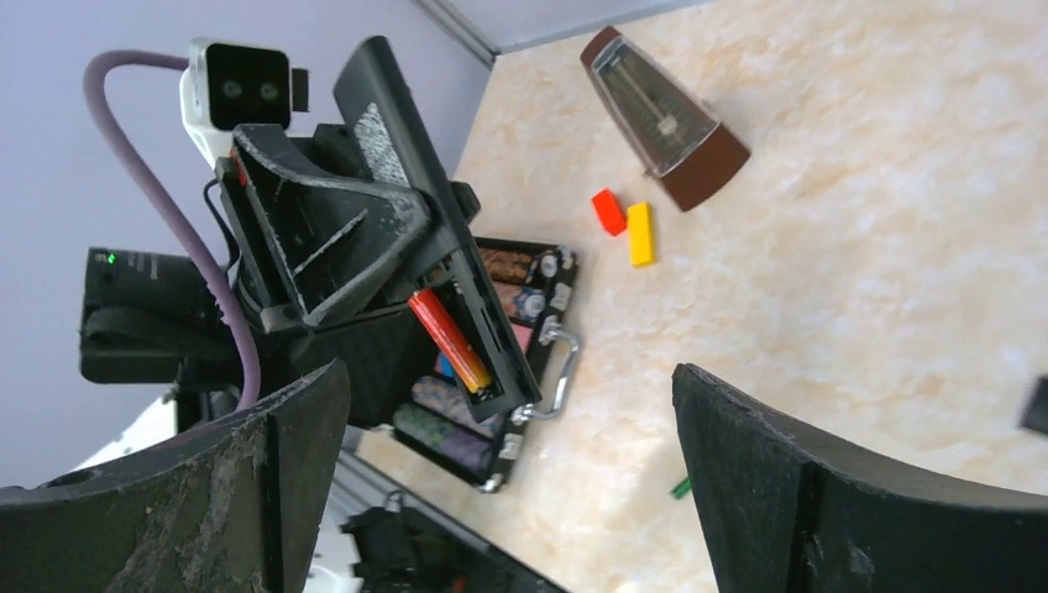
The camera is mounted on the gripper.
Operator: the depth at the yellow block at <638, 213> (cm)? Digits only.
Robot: 60.8
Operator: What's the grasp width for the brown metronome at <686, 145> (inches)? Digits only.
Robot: 2.6
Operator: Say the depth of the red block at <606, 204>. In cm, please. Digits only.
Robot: 62.8
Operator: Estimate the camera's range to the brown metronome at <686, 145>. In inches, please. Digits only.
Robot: 20.7
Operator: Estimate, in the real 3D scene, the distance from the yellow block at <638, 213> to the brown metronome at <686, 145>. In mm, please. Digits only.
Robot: 103
